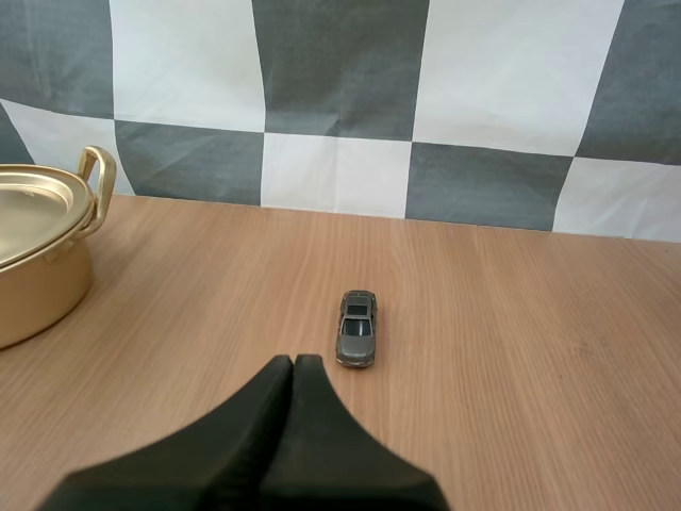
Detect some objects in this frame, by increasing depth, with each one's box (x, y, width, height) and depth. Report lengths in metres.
gray toy car: [336, 291, 42, 76]; 0.272 m
gold metal pot: [0, 147, 116, 201]; 0.296 m
checkered cloth: [0, 0, 681, 241]; 0.379 m

